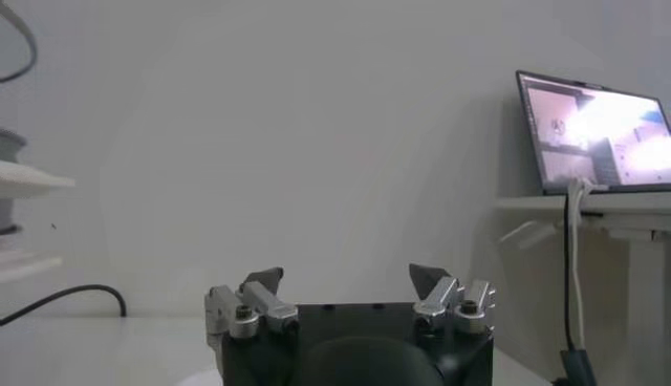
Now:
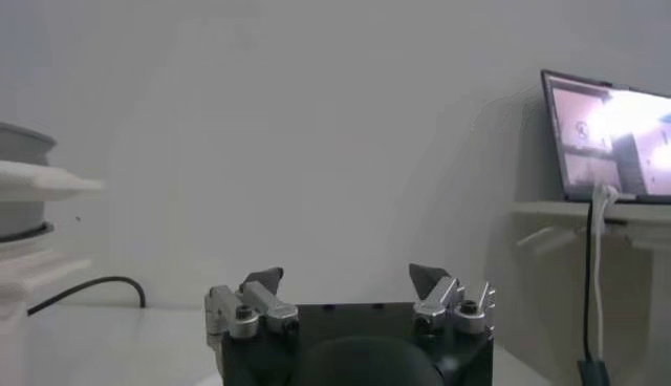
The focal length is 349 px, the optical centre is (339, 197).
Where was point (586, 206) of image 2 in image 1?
[563, 198]
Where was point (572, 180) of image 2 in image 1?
[551, 176]
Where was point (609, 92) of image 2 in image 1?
[582, 91]
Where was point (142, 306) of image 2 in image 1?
[122, 315]
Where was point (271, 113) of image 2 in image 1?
[252, 116]
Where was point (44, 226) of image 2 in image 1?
[13, 227]
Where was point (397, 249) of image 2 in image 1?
[382, 248]
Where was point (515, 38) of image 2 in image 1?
[490, 40]
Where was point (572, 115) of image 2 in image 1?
[548, 114]
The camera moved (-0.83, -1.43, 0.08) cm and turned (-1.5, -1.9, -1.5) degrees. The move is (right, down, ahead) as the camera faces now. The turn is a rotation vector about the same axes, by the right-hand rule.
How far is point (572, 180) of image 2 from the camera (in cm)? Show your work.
Same point in image 1: (551, 176)
Lens distortion: small
Without the rotation = (551, 176) rotated by (1.5, 1.9, 1.5) degrees = (568, 172)
Shift in y = 172 - 180 = -8 px, too small to triangulate
Depth by eye ≈ 60.5 cm
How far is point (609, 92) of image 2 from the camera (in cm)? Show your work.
Same point in image 1: (582, 91)
Lens distortion: small
Without the rotation = (582, 91) rotated by (1.5, 1.9, 1.5) degrees = (605, 85)
Shift in y = 85 - 92 = -7 px, too small to triangulate
Depth by eye ≈ 69.9 cm
